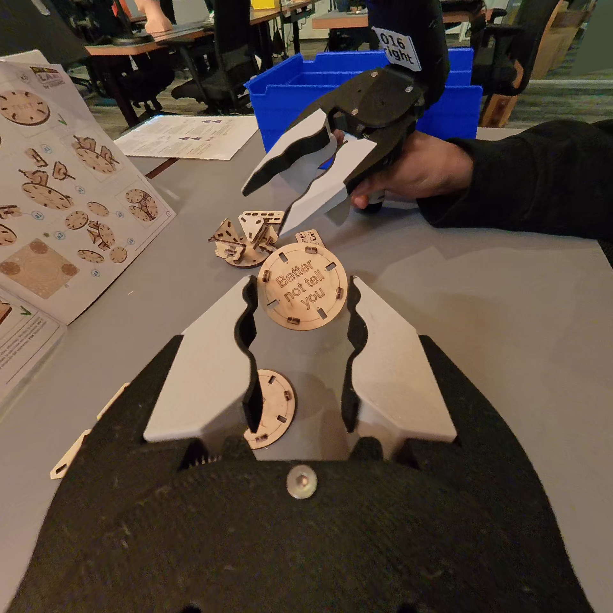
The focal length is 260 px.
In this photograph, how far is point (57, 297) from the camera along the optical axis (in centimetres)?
22.6

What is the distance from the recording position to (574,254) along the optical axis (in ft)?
0.823

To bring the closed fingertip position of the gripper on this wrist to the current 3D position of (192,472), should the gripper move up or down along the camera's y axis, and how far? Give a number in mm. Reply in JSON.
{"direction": "down", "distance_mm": 47}

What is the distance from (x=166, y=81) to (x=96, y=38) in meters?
0.497

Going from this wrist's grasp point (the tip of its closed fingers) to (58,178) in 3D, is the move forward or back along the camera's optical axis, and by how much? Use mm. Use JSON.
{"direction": "forward", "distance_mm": 82}

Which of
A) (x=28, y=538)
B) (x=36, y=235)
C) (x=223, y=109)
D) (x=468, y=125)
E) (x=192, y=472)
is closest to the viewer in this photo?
(x=192, y=472)

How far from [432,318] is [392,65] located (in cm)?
21.0

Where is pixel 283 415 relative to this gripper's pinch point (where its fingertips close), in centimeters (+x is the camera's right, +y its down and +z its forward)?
(-1.5, 8.7, 1.9)

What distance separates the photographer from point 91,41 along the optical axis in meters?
1.650

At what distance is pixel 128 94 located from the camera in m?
1.903

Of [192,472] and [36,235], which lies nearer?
[192,472]

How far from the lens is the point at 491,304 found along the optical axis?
221 mm

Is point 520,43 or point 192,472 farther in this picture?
point 520,43

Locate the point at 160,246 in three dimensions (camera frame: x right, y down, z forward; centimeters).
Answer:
(-17.0, -7.0, 29.9)

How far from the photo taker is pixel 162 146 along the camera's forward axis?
19.15 inches

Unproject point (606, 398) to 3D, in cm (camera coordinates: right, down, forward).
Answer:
(19.6, 6.0, 16.8)

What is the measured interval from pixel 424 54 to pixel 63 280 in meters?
0.343

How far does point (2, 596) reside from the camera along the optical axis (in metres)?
0.128

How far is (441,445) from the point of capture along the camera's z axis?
0.061 meters

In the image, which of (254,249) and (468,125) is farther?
(468,125)

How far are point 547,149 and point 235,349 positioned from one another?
0.334 metres

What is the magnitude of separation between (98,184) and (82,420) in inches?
8.95

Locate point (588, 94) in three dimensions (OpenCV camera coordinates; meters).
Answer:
(2.763, -2.078, 2.520)

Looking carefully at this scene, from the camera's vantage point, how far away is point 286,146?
229 millimetres

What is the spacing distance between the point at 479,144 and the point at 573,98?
12.435 ft

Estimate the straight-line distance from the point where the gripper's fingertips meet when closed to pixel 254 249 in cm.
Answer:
12.2

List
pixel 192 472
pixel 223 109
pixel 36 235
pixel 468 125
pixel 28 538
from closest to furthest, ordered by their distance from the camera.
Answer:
pixel 192 472 → pixel 28 538 → pixel 36 235 → pixel 468 125 → pixel 223 109
